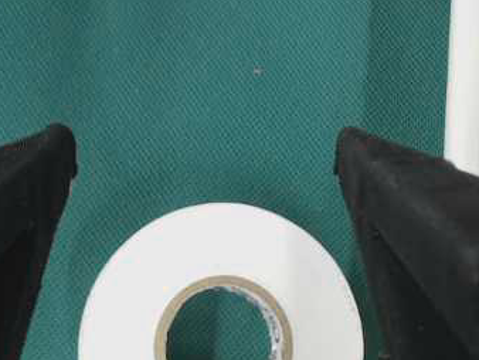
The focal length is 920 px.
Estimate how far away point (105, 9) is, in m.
0.278
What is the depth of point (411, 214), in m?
0.115
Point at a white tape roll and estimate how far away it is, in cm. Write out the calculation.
Position in the image: (235, 247)
Endpoints: (84, 308), (356, 308)
Size in pixels = 356 − 84 = 272 px
Actual size ≈ 7.3 cm
Distance = focal length × actual size / size in pixels = 920 × 7.3 / 272 = 24.7 cm
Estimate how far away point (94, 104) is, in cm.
27.2
